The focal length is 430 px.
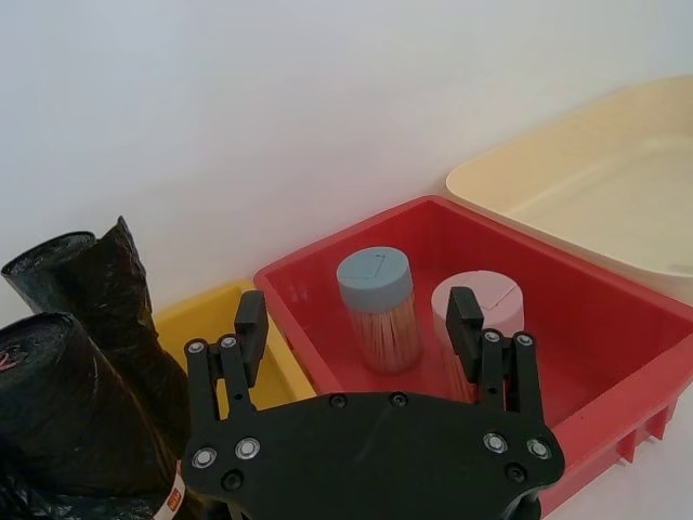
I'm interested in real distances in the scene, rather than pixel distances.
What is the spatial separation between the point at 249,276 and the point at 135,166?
12.3 centimetres

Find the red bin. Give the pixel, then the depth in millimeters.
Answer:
(606, 326), 274 millimeters

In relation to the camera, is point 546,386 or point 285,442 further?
point 546,386

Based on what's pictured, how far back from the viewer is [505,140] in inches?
18.29

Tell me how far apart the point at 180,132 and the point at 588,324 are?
1.020ft

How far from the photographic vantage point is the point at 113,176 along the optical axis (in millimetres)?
284

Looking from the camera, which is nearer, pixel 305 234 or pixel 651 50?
pixel 305 234

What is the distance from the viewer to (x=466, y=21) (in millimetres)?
385

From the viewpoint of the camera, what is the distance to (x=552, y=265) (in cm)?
29.8

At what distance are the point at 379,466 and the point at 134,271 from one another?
198 mm

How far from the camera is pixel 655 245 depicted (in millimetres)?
402

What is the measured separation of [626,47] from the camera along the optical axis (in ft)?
1.63

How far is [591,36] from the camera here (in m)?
0.46

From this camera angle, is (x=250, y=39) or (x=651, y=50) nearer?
(x=250, y=39)

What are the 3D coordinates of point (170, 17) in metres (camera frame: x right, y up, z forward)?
(-0.113, 0.158, 0.273)

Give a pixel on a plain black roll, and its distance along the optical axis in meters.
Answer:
(99, 276), 0.223 meters

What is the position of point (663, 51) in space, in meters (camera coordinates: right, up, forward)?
(0.400, 0.264, 0.531)

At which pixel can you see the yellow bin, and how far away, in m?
[222, 316], 0.342 m

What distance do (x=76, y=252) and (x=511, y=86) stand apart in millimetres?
421

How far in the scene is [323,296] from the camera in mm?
376
